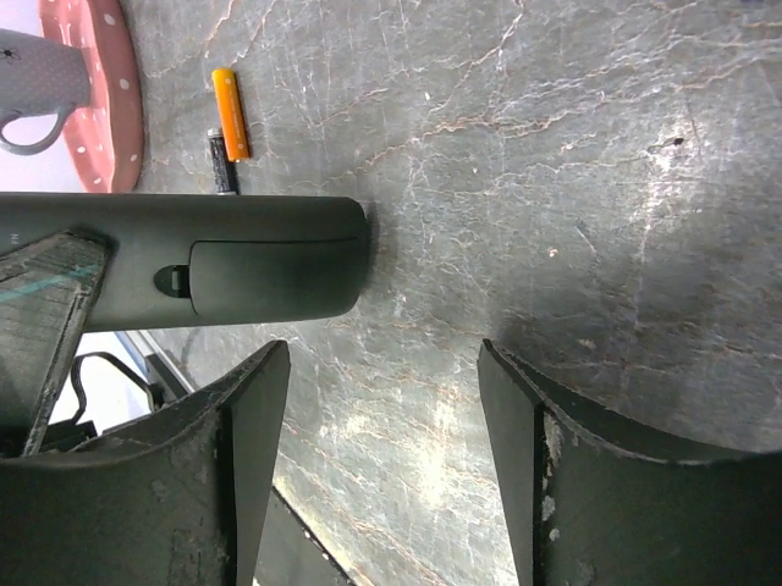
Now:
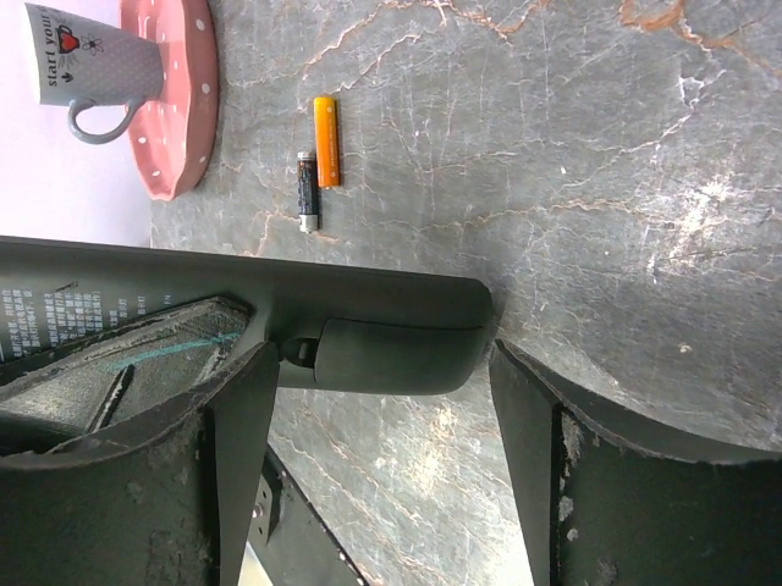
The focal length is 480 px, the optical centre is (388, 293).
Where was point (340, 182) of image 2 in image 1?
[250, 154]
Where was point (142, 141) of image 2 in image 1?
[81, 150]
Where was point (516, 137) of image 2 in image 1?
[384, 72]
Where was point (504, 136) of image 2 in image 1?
[374, 73]
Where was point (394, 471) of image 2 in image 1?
[336, 437]
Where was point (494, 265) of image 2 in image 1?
[385, 206]
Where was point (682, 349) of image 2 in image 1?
[550, 254]
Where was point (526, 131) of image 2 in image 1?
[391, 64]
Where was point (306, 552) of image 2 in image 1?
[277, 537]
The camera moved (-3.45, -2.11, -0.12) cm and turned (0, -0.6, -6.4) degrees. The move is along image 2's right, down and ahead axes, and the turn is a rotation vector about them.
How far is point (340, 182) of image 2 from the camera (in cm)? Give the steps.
Match in image 1: (250, 154)
Lens distortion: small
With the camera's turn undone = (250, 154) rotated by (0, 0.6, 6.4) degrees = (272, 140)
Shift in x = 272 - 340 = -68 px
Pixels from centre = 272 - 388 = -116 px
Depth = (focal length × move right - pixels from centre × move ahead) / shift = (480 × (-3.45) - (-116) × (-0.12)) / (-68) = (-1656 - 13.92) / (-68) = -1669.92 / (-68) = 24.6 cm
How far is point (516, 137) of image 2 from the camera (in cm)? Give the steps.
Match in image 1: (384, 72)
Lens distortion: small
With the camera's turn undone = (384, 72) rotated by (0, 0.6, 6.4) degrees = (414, 73)
Shift in x = 414 - 516 = -102 px
Pixels from centre = 414 - 388 = 26 px
Depth = (focal length × move right - pixels from centre × move ahead) / shift = (480 × (-3.45) - 26 × (-0.12)) / (-102) = (-1656 - (-3.12)) / (-102) = -1652.88 / (-102) = 16.2 cm
